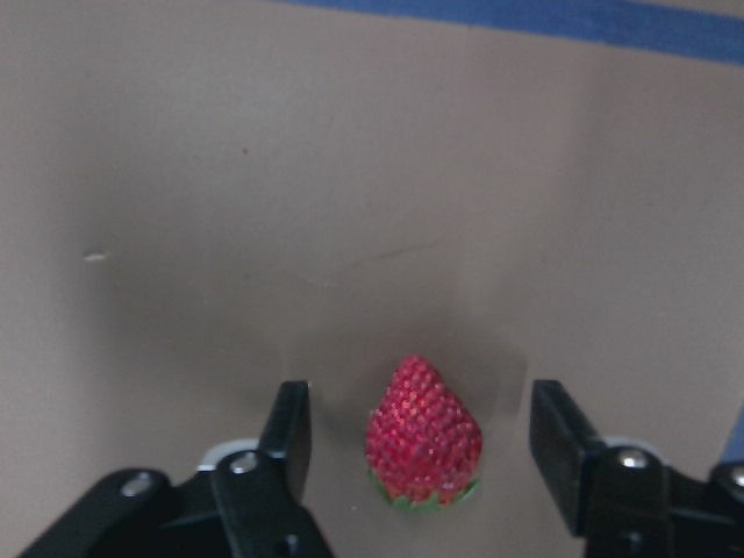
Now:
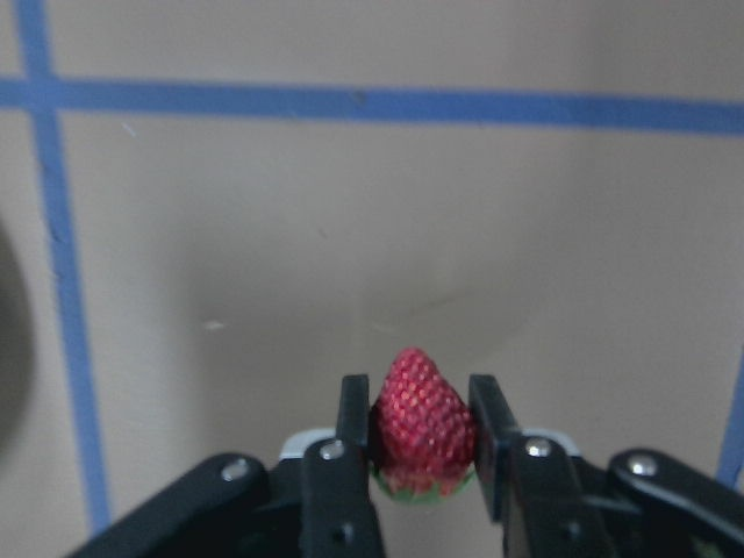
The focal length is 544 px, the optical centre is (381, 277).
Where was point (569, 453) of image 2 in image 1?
on the gripper
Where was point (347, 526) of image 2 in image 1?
on the gripper
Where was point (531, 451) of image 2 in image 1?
on the gripper
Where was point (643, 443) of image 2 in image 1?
hidden
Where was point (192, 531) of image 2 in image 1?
on the gripper
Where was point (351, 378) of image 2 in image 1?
moved
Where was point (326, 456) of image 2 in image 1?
on the gripper
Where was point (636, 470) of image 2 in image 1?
on the gripper
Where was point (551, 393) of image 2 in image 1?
hidden
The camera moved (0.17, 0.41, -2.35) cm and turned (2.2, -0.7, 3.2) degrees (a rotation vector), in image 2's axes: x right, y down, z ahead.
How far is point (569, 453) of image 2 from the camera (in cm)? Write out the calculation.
Match in image 1: it moves with the camera, so can't triangulate
Estimated depth ≈ 11.0 cm
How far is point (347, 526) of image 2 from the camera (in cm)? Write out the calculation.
Match in image 1: it moves with the camera, so can't triangulate
Estimated depth ≈ 8.2 cm
